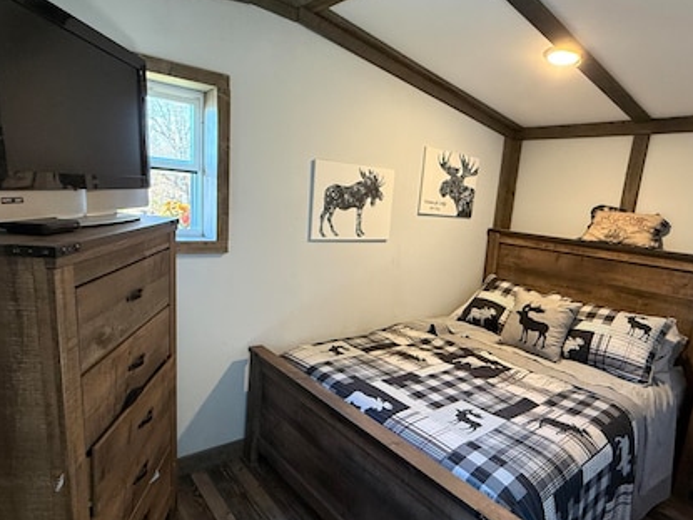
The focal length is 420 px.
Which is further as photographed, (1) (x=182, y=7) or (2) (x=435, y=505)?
(1) (x=182, y=7)

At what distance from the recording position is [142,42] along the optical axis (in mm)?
1858

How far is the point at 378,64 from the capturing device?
252 cm

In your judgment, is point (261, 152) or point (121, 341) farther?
point (261, 152)

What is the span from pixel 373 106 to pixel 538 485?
7.00 feet

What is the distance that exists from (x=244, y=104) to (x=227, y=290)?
0.91 m

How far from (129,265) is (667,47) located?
7.78 ft

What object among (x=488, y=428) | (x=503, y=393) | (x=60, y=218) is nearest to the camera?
(x=60, y=218)

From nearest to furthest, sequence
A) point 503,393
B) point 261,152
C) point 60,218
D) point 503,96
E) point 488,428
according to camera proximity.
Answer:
1. point 60,218
2. point 488,428
3. point 503,393
4. point 261,152
5. point 503,96

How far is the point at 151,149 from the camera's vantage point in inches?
80.7

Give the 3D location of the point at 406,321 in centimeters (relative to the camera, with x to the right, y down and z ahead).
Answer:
(45, 46, 297)

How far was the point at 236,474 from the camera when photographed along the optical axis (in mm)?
2204

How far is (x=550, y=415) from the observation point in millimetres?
1674

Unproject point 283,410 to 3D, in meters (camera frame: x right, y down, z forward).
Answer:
(-0.30, 0.75, 2.06)

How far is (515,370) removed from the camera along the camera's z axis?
2.15 m

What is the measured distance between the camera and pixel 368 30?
235cm

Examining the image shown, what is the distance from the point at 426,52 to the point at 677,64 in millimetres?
1252

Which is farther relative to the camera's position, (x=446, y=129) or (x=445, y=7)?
(x=446, y=129)

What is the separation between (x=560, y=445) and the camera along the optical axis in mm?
1448

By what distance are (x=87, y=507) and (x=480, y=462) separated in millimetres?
1118

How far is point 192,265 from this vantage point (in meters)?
2.09

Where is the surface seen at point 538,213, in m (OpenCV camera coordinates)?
(1.58, -0.37, 3.32)

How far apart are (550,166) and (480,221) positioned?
2.24ft
